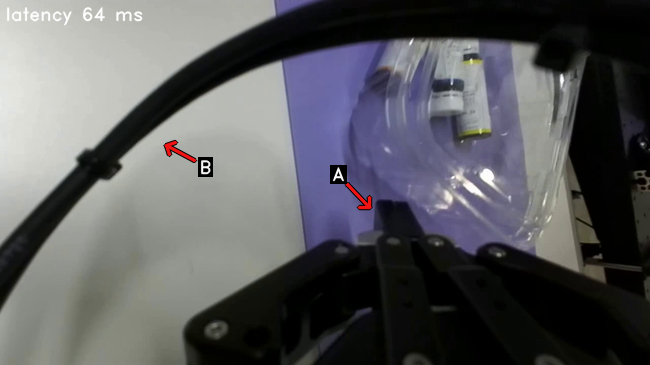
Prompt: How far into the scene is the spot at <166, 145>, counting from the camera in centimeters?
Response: 16.6 cm

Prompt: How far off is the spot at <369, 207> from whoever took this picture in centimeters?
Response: 23.3 cm

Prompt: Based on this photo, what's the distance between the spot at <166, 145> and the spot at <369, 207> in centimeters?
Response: 12.3 cm

